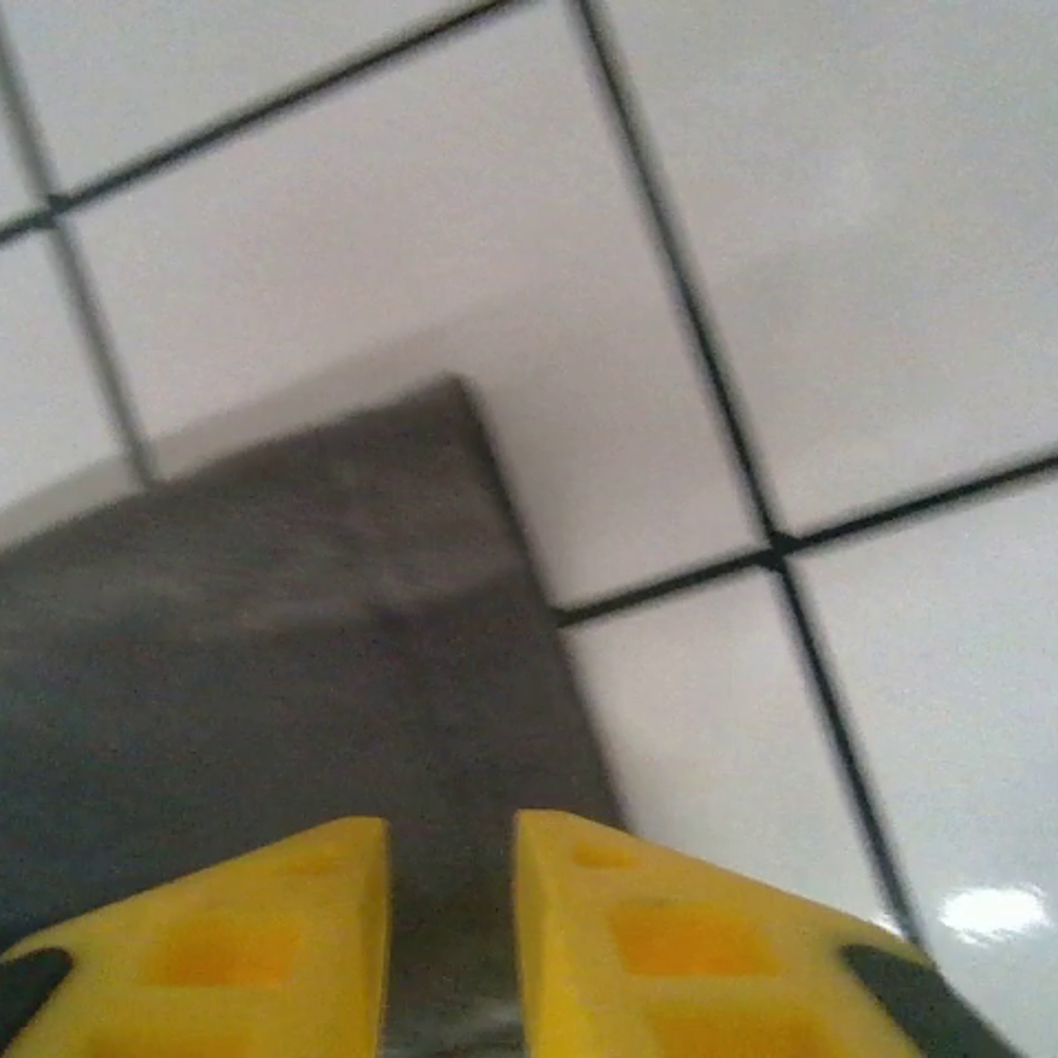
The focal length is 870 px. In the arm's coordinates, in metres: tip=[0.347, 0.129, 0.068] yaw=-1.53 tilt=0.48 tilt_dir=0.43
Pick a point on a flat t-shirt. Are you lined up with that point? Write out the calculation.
Flat t-shirt: pixel (170, 662)
Going straight down, the gripper lands at: (513, 732)
Gap right in the picture ≈ -0.063 m
Gap up in the picture ≈ 0.011 m
Picture right, in the arm's axes = (cos(yaw), sin(yaw)) = (cos(-1.53), sin(-1.53)) = (0.041, -0.999)
Picture up, in the arm's axes = (-sin(yaw), cos(yaw)) = (0.999, 0.041)
Move = gap right × picture right + gap up × picture up = -0.063 × (0.041, -0.999) + 0.011 × (0.999, 0.041) = (0.008, 0.063) m
Goal = tip + move = (0.347, 0.129) + (0.008, 0.063) = (0.355, 0.192) m
Distance to move = √(0.008² + 0.063²) = 0.064 m
Lined up (within 0.02 m)? 0.064 ≥ 0.02, so no
